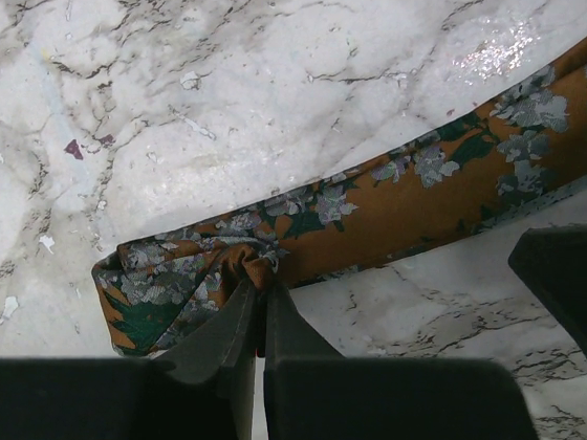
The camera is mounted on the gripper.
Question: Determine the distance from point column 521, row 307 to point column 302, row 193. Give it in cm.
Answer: Roughly 9.5 cm.

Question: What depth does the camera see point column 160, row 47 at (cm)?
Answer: Roughly 16.7 cm.

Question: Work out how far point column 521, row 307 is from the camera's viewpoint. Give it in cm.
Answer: Roughly 15.7 cm.

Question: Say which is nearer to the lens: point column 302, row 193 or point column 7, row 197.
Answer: Point column 302, row 193.

